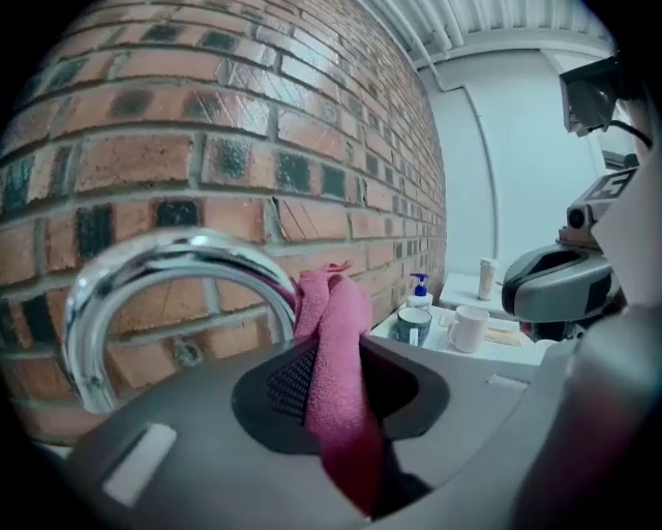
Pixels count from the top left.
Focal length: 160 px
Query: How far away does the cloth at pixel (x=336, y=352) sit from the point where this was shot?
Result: Approx. 0.081 meters.
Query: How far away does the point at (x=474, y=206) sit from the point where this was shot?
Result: Approx. 0.886 meters.
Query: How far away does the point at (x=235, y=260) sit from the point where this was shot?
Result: Approx. 0.065 meters.
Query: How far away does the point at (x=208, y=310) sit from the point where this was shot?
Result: Approx. 0.120 meters.
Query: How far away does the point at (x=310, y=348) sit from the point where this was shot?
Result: Approx. 0.082 meters.
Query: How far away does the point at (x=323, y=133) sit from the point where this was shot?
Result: Approx. 0.188 meters.
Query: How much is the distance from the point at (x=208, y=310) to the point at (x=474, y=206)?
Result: Approx. 1.465 meters.
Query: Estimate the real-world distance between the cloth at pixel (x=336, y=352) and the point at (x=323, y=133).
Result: Approx. 0.261 meters.
